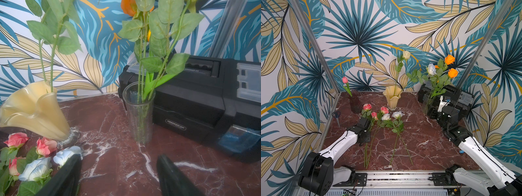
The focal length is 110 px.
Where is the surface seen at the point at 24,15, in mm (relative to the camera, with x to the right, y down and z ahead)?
(-381, -274, 347)

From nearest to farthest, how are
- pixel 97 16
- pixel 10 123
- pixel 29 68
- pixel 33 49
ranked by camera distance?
1. pixel 10 123
2. pixel 97 16
3. pixel 33 49
4. pixel 29 68

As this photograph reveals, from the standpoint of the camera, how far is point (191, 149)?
372 mm

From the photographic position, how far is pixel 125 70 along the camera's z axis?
37.5 centimetres

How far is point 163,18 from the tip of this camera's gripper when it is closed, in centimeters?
22.3

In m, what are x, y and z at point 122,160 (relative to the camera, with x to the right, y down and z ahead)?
(-0.028, 0.191, 0.361)

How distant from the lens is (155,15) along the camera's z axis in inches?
8.23

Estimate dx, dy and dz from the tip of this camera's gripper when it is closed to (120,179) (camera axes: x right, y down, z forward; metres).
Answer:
(-0.020, 0.176, 0.234)

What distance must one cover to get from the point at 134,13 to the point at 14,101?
38.6 cm

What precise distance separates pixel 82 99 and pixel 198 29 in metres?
0.599

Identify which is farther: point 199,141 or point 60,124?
point 199,141

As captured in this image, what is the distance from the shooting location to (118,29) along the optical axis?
1.385 ft

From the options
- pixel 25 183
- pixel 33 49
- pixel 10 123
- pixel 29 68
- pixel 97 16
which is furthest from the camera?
pixel 29 68

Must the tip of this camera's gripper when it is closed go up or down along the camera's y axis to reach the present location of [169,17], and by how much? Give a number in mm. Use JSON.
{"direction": "up", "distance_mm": 181}

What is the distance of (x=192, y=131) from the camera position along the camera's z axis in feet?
1.146

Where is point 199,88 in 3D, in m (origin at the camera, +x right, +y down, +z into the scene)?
(0.164, -0.022, 0.286)

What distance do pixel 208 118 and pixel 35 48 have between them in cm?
64.9

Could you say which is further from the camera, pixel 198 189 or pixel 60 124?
pixel 60 124

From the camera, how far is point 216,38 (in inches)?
18.94

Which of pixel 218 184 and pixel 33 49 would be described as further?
pixel 33 49

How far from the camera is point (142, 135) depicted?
35.1 cm

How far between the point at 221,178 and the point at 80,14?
25.02 inches

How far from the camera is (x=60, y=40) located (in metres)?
0.215

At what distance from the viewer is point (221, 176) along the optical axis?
1.065 feet

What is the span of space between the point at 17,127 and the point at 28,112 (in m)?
0.329

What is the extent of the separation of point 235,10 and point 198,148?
443 mm

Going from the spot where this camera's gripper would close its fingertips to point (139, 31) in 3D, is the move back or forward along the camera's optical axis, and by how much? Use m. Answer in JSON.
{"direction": "forward", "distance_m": 0.142}
